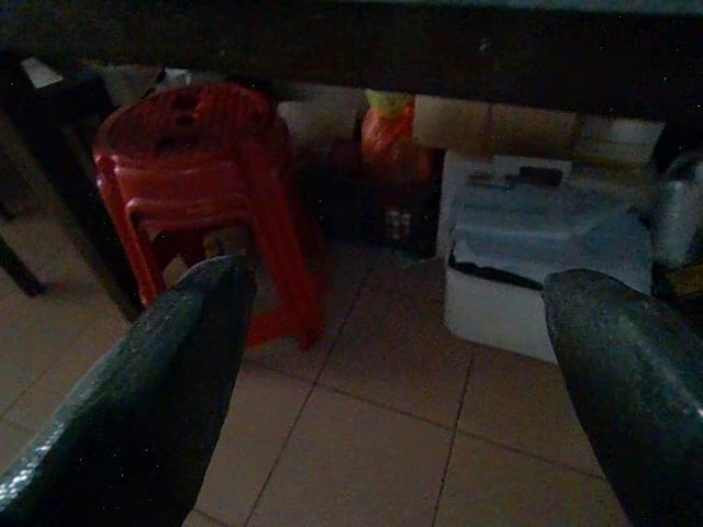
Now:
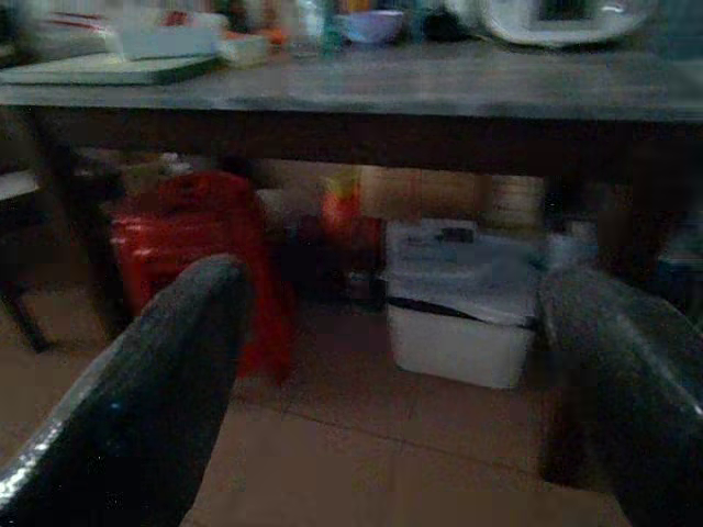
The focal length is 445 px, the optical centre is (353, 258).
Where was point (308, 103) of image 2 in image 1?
out of view
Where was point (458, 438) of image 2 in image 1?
[523, 432]
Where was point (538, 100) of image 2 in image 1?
out of view
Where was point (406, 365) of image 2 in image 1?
[460, 333]
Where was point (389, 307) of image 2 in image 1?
[448, 273]
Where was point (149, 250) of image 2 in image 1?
[138, 201]
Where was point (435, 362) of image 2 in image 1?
[497, 335]
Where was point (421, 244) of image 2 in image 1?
[492, 187]
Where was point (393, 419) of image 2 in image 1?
[444, 403]
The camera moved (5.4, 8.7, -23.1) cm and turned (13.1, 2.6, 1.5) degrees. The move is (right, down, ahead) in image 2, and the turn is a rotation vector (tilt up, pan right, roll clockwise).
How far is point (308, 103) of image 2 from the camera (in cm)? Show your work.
Match in image 1: out of view, so can't triangulate
Depth by eye ≈ 56.1 cm
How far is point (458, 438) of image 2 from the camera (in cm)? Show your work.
Match in image 1: (523, 432)
Lens distortion: small
With the camera's turn undone = (523, 432) rotated by (-13.1, -2.6, -1.5) degrees = (526, 554)
Disparity in y = 554 - 438 = 116 px
Pixels from centre = 554 - 258 = 296 px
Depth = (focal length · move down - pixels from centre · move ahead) / disparity = (445 · 8.7 - 296 · (-23.1)) / 116 = (3871.5 - (-6837.6)) / 116 = 10709.1 / 116 = 92.3 cm
